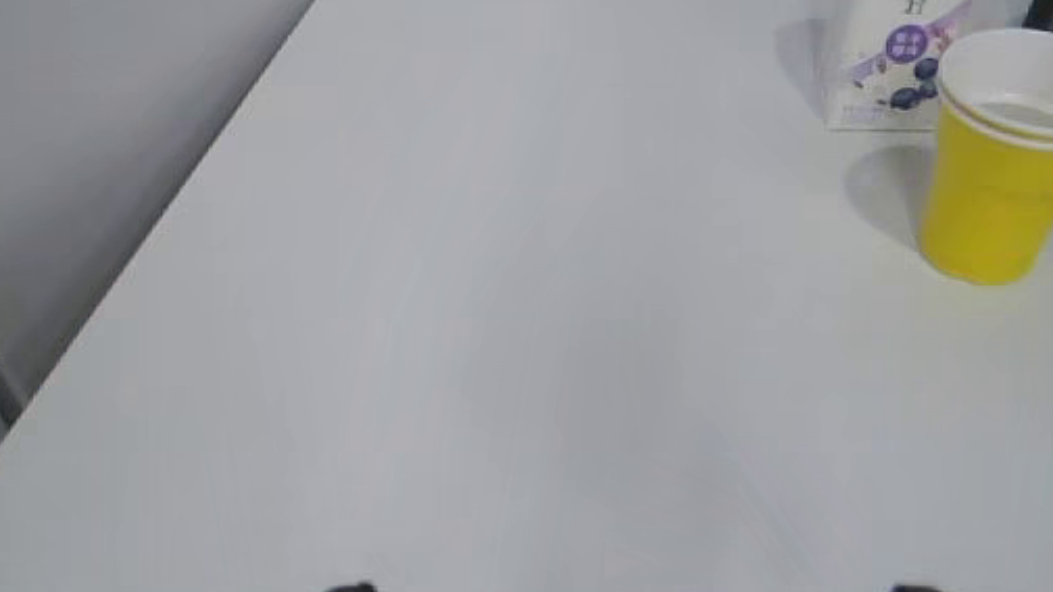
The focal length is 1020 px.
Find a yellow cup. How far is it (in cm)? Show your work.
Location: (1001, 188)
Edges: (1011, 281), (1034, 105)
Apparent span = sqrt((1034 - 1011)^2 + (281 - 105)^2) = 177 px
Actual span ≈ 7.0 cm
Depth = focal length * actual span / apparent span = 1020 * 7.0 / 177 = 40.3 cm
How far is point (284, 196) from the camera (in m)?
0.463
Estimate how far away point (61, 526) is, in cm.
34.1
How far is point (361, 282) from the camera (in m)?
0.426
